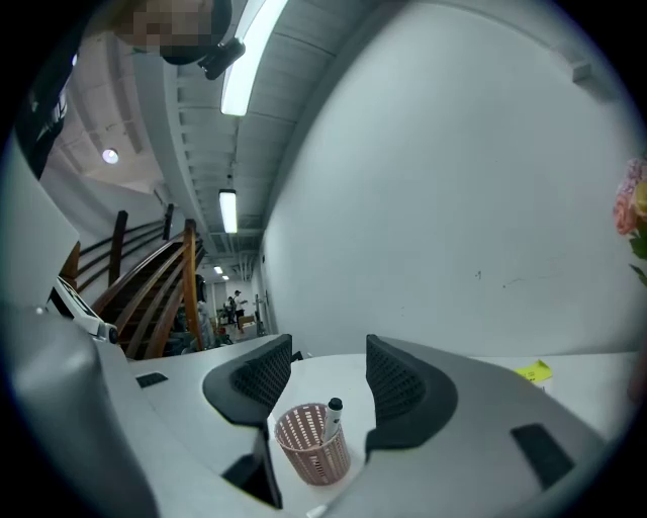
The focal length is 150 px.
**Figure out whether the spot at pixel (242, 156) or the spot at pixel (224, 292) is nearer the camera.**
The spot at pixel (242, 156)

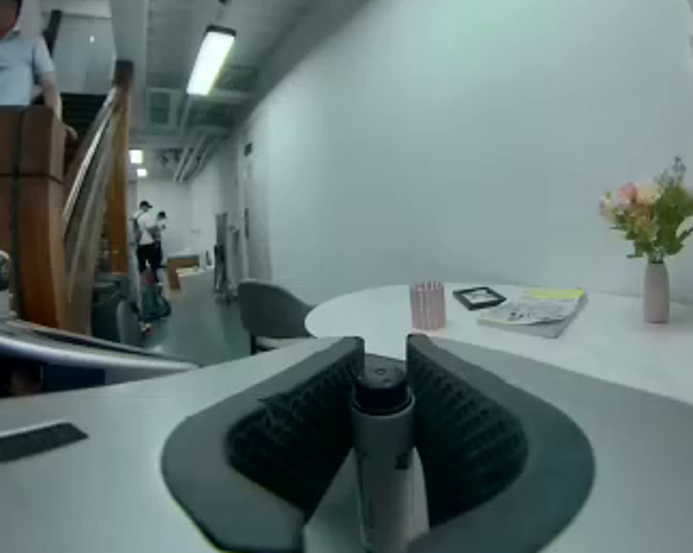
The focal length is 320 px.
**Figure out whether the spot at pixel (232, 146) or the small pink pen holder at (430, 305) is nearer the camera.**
The small pink pen holder at (430, 305)

